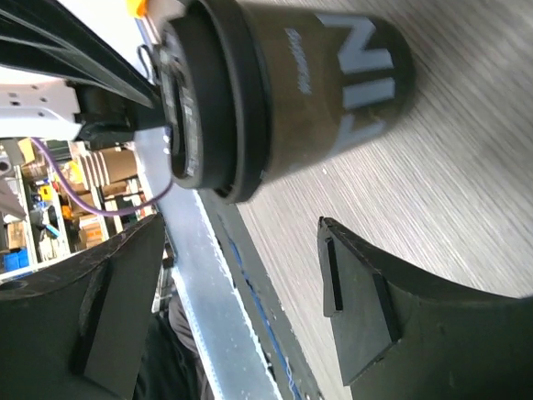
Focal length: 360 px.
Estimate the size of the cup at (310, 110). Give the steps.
True size ≈ 11.5 cm
Endpoints: (160, 83), (392, 126)
Size in the image = √((392 - 160)² + (126 - 83)²) = 236 px
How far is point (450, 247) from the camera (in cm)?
17.7
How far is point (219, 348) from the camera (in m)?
0.647
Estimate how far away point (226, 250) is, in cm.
48.6
